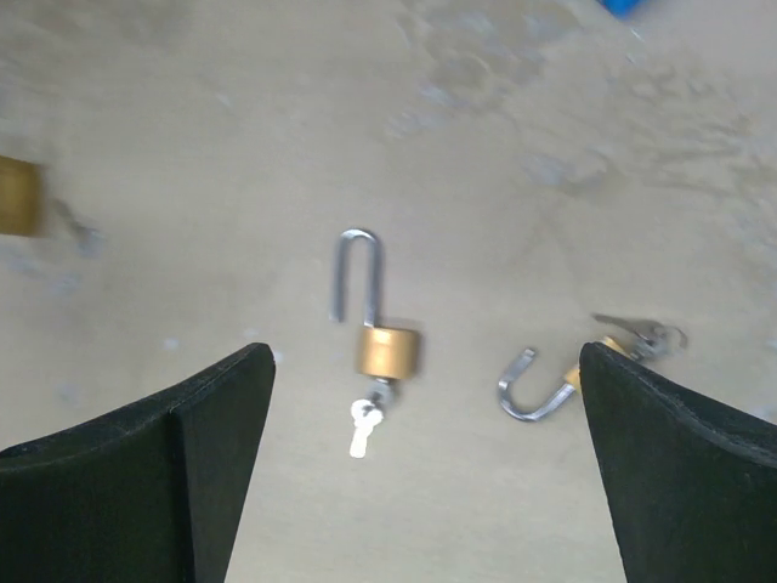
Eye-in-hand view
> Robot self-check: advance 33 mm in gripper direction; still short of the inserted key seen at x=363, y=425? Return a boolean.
True
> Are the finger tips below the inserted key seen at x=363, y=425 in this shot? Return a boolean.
False.
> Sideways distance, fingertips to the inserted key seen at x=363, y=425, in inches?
Left: 1.4 in.
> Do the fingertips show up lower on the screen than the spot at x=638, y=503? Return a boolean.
False.
